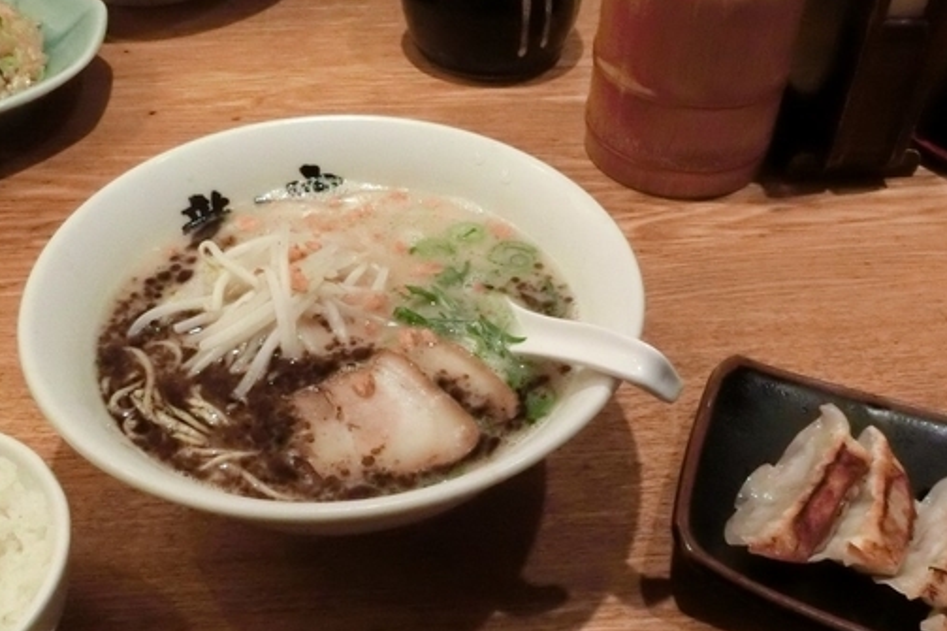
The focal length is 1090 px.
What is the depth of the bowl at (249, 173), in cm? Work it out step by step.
Edge pixels: (16, 322), (644, 322)
Real size ≈ 23.0 cm
Size in pixels = 644 − 16 = 628 px
Distance = focal length × real size / size in pixels = 1090 × 23.0 / 628 = 39.9 cm
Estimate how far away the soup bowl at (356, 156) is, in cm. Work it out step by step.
Edge pixels: (18, 323), (645, 323)
Real size ≈ 23.0 cm
Size in pixels = 645 − 18 = 627 px
Distance = focal length × real size / size in pixels = 1090 × 23.0 / 627 = 40.0 cm
